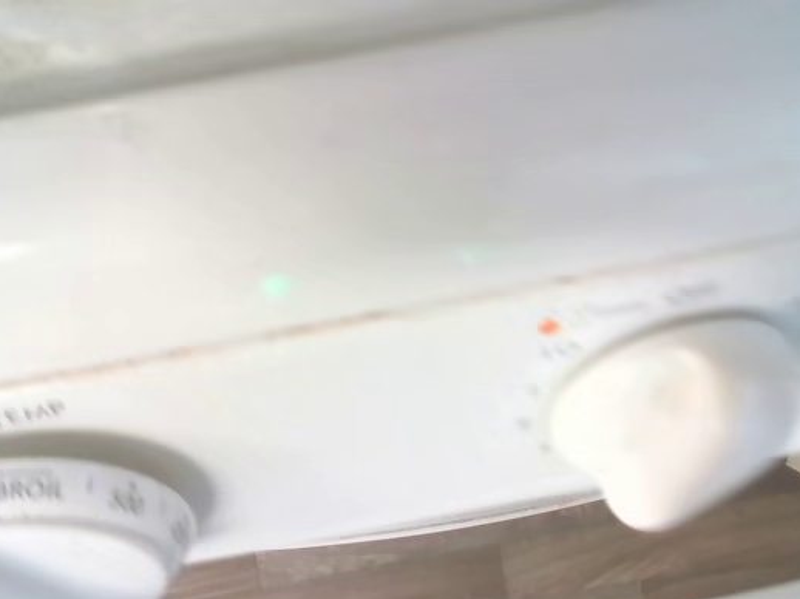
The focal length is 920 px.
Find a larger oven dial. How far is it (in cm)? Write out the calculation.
Location: (678, 416)
Edge pixels: (586, 470), (792, 352)
Size in pixels = √((792 − 586)² + (470 − 352)²) = 237 px
Actual size ≈ 4.8 cm
Distance from the camera = focal length × actual size ÷ size in pixels = 920 × 4.8 ÷ 237 = 18.6 cm
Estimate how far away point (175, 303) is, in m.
0.145
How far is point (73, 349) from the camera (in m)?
0.150
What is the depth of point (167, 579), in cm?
18.6
